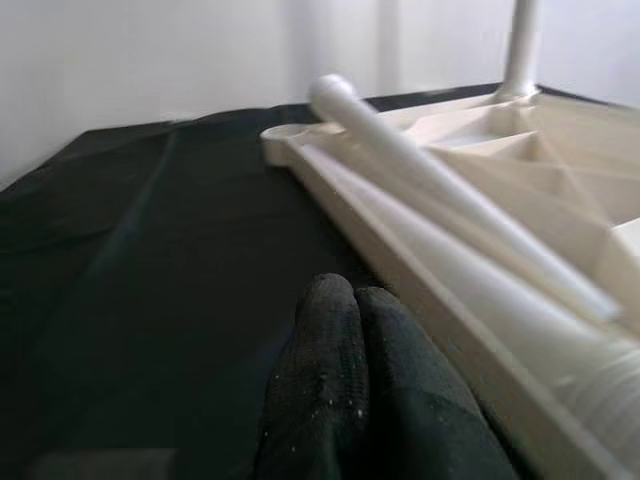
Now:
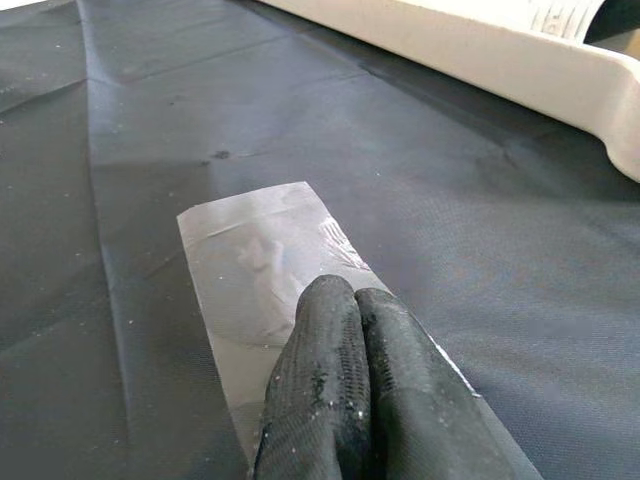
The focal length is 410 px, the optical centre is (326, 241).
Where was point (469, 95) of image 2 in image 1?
hidden
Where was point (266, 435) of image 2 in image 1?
on the gripper
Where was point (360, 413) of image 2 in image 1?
on the gripper
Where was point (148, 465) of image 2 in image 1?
out of view
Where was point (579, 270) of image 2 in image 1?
out of view
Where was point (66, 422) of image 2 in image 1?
out of view
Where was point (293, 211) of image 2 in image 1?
out of view
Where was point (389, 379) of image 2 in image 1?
on the gripper
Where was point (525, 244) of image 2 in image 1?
out of view
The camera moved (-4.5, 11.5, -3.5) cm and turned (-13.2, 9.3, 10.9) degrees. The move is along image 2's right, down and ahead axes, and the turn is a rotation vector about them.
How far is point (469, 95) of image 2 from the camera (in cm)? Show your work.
In image 1: hidden, so can't triangulate
Depth by eye ≈ 25.1 cm
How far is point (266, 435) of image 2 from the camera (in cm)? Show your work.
In image 1: it moves with the camera, so can't triangulate
Depth by eye ≈ 6.0 cm
